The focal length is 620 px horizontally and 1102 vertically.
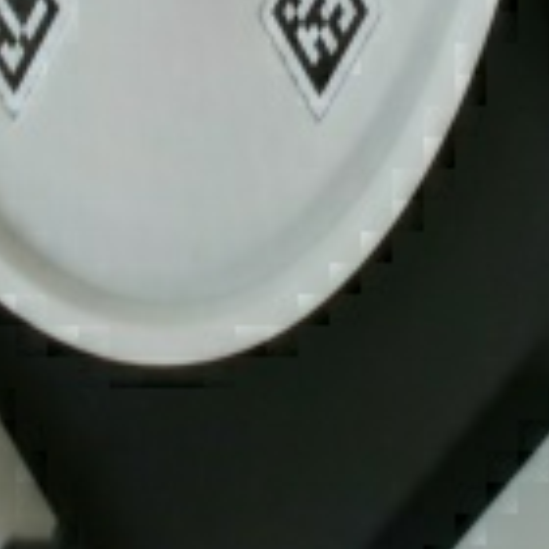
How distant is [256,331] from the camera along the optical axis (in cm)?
18.3

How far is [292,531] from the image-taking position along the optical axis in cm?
21.2

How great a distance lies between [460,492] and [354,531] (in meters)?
0.037

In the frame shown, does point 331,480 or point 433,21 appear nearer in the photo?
point 433,21

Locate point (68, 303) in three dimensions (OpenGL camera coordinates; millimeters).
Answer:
(-61, -5, -188)

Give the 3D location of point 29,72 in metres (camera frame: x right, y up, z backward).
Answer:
(-0.070, 0.033, -0.182)

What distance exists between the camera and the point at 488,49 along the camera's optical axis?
0.606ft

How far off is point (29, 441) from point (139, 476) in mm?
35

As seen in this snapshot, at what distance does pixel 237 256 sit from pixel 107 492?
0.065 metres

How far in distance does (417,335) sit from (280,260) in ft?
0.162

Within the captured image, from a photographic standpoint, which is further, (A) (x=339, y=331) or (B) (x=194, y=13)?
(A) (x=339, y=331)

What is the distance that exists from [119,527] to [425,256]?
113mm

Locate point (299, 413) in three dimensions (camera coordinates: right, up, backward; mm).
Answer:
(8, -26, -205)

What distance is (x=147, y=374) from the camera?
203 millimetres

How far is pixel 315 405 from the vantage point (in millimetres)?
205

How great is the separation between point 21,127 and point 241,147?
6.3 cm

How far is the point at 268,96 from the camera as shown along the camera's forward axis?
18.4 cm

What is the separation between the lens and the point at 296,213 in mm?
187

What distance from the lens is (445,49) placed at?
0.594 ft

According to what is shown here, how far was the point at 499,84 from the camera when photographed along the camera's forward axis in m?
0.187
